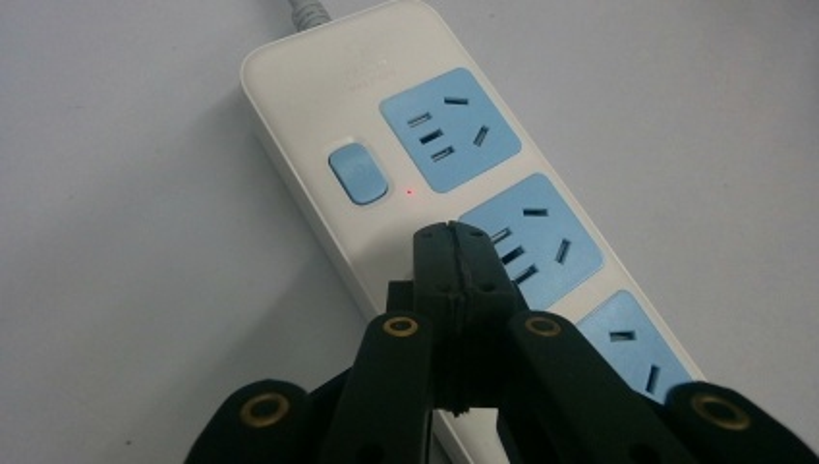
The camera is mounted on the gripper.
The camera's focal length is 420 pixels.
Verify: width of the small blue rocker switch > 0.9 inches? Answer yes or no.
No
Need depth of the small blue rocker switch from the camera. Roughly is fine. Write numbers in words.
Five inches
